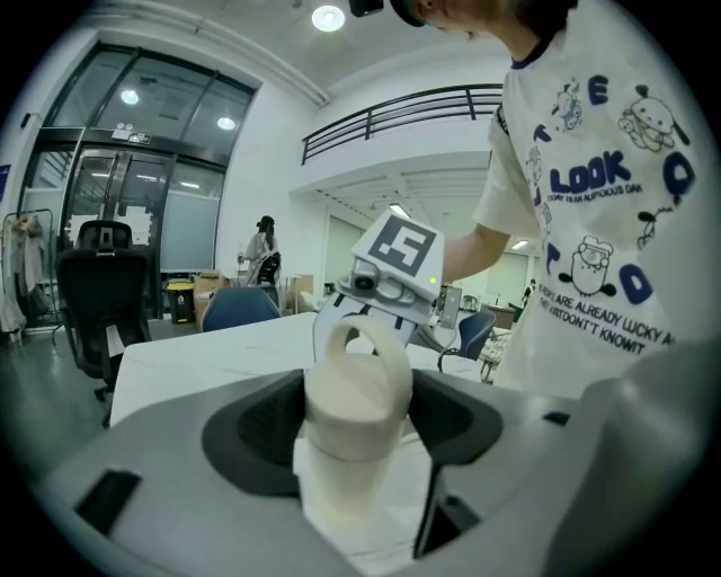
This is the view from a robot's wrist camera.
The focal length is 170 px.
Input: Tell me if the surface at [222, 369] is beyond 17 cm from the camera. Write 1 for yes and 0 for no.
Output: 1
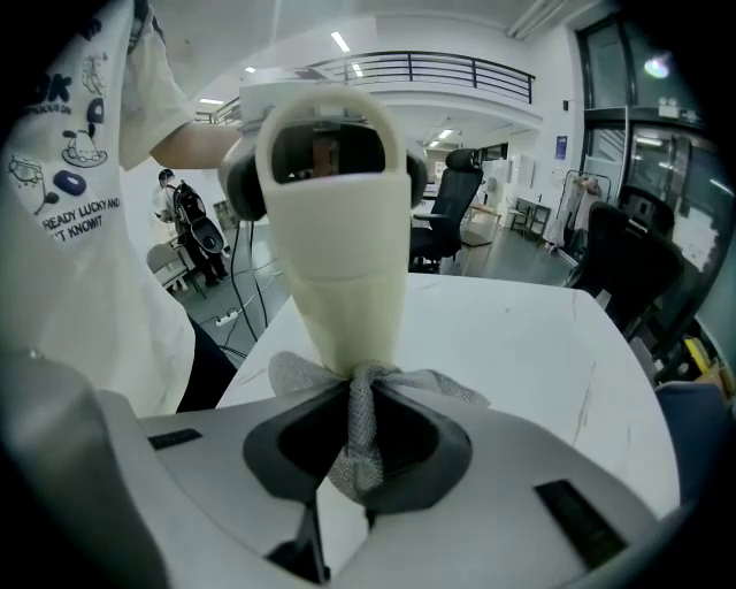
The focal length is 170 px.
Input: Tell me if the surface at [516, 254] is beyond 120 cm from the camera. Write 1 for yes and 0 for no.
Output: 1
